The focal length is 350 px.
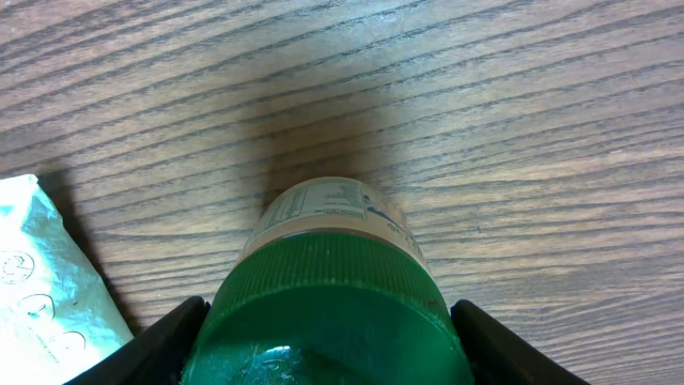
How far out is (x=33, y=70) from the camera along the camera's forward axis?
13.5cm

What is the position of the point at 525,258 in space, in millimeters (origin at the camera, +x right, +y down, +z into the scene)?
(86, 31, 159)

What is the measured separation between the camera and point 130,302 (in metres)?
0.16

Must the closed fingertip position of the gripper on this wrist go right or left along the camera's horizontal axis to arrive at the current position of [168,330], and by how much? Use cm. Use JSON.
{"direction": "left", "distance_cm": 3.6}

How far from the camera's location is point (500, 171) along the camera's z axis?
5.81 inches

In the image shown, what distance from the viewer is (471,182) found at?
14.9 centimetres

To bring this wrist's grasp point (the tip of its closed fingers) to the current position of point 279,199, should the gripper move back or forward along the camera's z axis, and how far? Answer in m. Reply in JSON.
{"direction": "forward", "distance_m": 0.037}

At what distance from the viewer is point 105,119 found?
0.14m

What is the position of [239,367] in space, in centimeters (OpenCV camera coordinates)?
(-1.9, 3.4, 6.7)

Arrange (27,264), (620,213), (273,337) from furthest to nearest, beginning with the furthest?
(620,213) > (27,264) > (273,337)

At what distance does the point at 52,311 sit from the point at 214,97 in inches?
4.13

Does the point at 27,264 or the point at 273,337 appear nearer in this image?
the point at 273,337

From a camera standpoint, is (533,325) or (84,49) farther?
(533,325)

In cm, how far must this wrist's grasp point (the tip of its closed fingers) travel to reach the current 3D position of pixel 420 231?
7.2

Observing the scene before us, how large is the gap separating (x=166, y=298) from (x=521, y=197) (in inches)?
6.67

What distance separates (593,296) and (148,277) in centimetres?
21.2

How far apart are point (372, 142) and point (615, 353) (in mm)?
165

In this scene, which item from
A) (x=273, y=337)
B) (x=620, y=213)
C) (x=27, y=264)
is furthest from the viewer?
(x=620, y=213)

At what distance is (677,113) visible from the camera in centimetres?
14.1

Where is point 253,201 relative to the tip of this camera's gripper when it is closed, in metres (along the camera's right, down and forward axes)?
(-0.037, -0.030, 0.056)

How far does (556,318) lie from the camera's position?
16.8 cm

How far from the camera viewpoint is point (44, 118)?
140 millimetres

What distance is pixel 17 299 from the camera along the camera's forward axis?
130mm

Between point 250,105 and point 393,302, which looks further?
point 250,105

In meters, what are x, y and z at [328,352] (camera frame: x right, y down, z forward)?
(-0.002, 0.031, 0.066)

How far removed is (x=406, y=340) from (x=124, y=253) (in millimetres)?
143

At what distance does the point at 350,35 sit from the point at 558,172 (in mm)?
105
